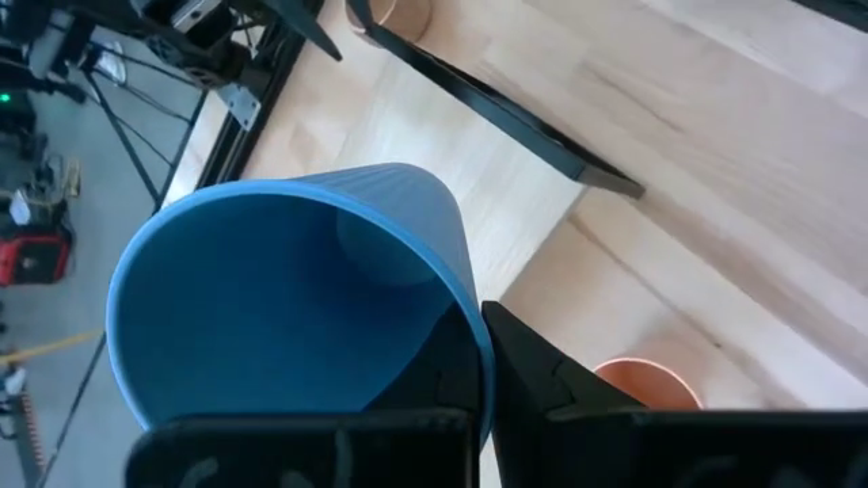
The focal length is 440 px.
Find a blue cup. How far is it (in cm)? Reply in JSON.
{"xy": [290, 278], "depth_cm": 15.0}
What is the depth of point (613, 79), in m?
0.397
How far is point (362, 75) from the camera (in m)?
0.571
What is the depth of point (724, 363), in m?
0.346
